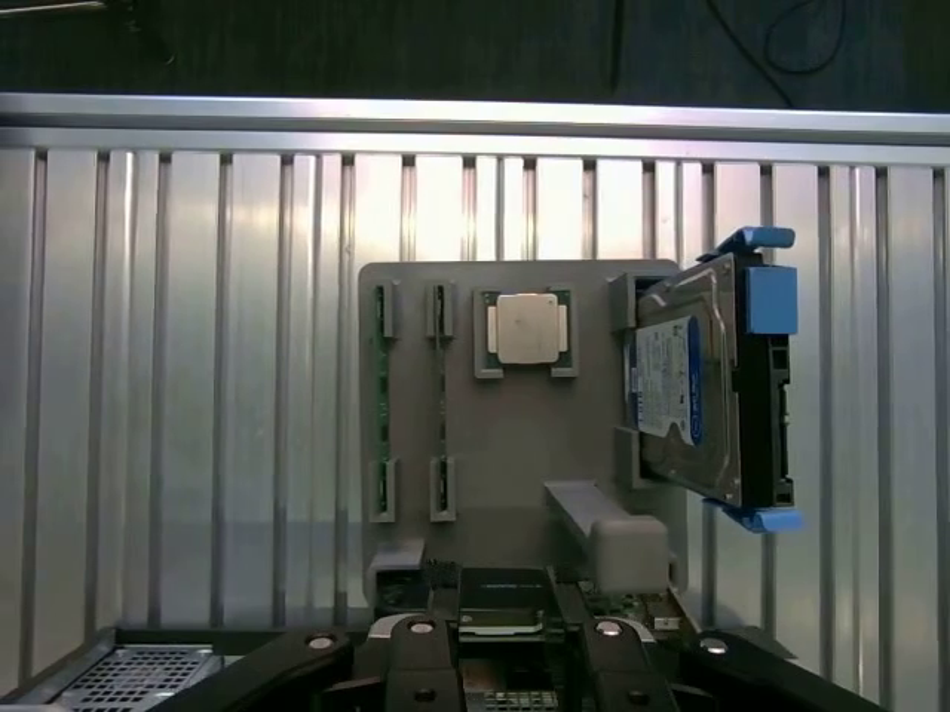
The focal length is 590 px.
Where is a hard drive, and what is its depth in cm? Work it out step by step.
Pixel: (707, 356)
Opposite edges: (709, 497), (713, 255)
Span in pixels = √((713 − 709)² + (497 − 255)²) = 242 px
Physical span ≈ 10.3 cm
Distance = focal length × physical span / span in pixels = 590 × 10.3 / 242 = 25.1 cm
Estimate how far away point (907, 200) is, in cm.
39.3
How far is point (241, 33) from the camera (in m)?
1.224
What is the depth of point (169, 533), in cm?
37.0
